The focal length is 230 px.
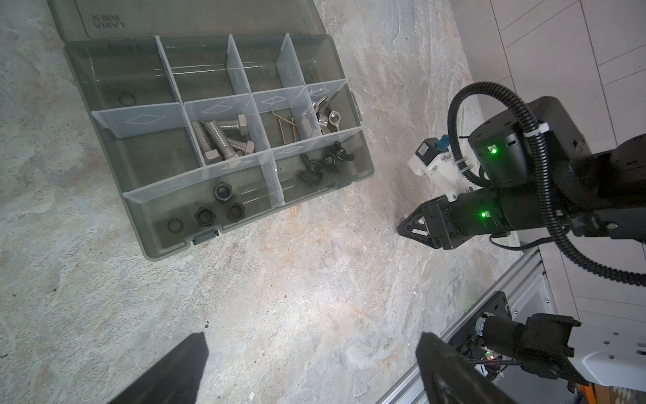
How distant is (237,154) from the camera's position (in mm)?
279

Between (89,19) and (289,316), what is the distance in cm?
38.5

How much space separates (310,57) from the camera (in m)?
0.354

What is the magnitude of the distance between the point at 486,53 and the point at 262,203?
2.253 feet

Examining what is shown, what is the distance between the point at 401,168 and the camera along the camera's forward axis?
1.408 feet

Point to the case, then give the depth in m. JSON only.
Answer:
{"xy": [150, 154], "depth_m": 0.259}

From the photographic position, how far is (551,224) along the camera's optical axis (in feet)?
0.733

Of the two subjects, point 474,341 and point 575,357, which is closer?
point 575,357

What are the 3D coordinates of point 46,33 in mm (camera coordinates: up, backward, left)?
(177, -233, 273)

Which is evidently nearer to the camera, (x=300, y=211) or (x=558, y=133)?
(x=558, y=133)

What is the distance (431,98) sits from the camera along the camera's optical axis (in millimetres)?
484

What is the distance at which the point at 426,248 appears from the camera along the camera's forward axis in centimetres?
43.8

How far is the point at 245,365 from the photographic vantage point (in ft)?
0.933

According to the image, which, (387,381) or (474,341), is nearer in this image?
(387,381)

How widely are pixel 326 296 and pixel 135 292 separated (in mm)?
236

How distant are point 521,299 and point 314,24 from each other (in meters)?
0.725

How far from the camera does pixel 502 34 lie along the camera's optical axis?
543 millimetres

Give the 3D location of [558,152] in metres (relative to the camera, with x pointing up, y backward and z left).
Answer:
(0.054, -0.208, -0.227)
